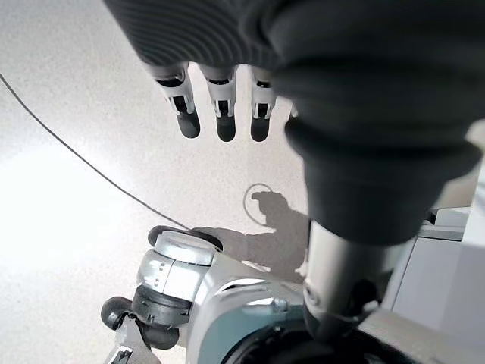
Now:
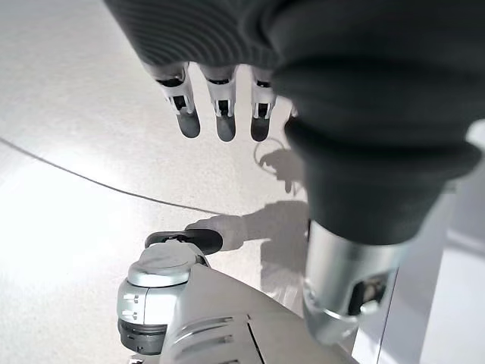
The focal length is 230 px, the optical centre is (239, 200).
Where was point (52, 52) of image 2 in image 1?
[109, 47]
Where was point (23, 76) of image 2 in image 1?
[77, 59]
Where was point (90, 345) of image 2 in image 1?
[65, 329]
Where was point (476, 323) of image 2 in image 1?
out of view
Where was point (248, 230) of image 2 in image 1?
[247, 244]
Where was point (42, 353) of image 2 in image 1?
[13, 325]
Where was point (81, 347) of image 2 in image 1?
[55, 329]
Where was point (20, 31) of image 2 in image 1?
[85, 23]
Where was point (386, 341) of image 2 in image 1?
out of view
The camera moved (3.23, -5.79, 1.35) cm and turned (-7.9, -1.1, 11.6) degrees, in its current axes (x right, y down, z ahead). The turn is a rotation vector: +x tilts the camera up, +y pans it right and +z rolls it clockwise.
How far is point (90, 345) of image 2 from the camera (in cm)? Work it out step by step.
In image 1: (65, 329)
Lens distortion: small
Corrected for the turn = (65, 329) rotated by (7.9, 1.1, -11.6) degrees = (108, 317)
Disparity in y = 317 − 345 = -28 px
Pixels from centre = 317 − 200 = 117 px
Depth = (focal length × move down − pixels from centre × move ahead) / disparity = (230 × (-5.79) − 117 × 1.35) / (-28) = (-1331.7 − 157.95) / (-28) = -1489.65 / (-28) = 53.2 cm
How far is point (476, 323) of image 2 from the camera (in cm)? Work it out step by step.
In image 1: out of view, so can't triangulate
Depth by eye ≈ 41.3 cm
